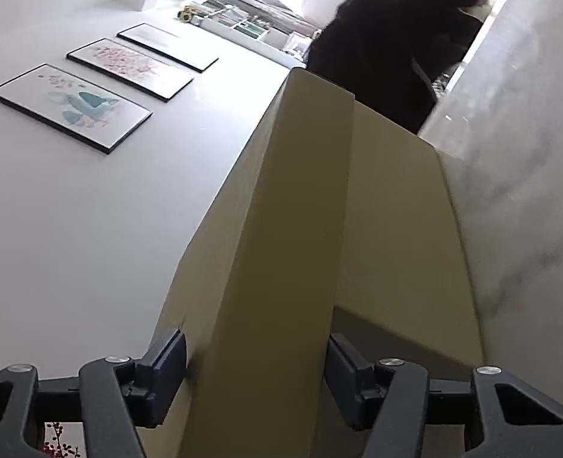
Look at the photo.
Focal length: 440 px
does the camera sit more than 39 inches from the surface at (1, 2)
Yes.
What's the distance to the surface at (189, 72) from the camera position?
283.9 centimeters.
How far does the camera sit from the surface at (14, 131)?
160.2 centimeters.
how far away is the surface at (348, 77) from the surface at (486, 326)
85.7 centimeters.
